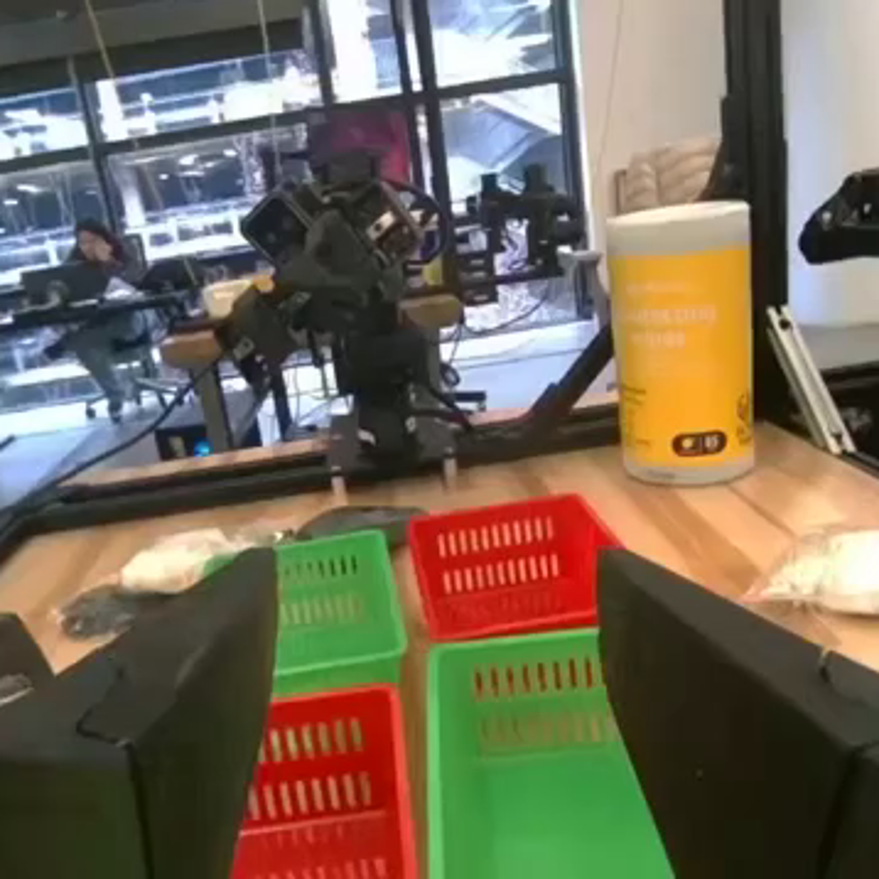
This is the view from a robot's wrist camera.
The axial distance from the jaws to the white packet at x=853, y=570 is 0.31 m.
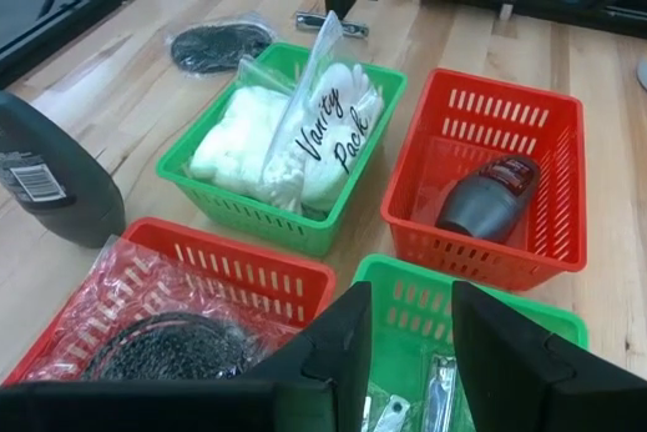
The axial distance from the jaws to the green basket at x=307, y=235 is 0.12 m.
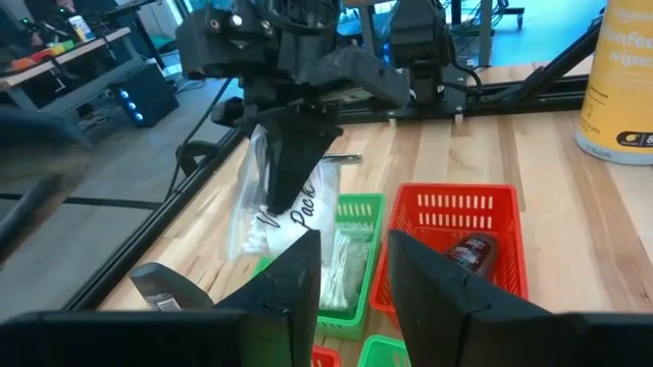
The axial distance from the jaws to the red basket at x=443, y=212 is 0.23 m.
